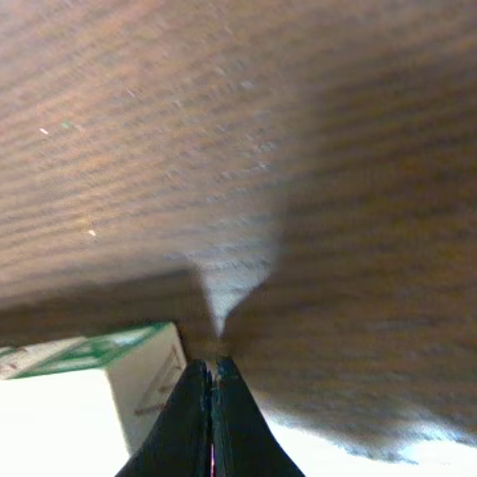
### Tell me which way, left or right, the TCP should go for the white block.
Left

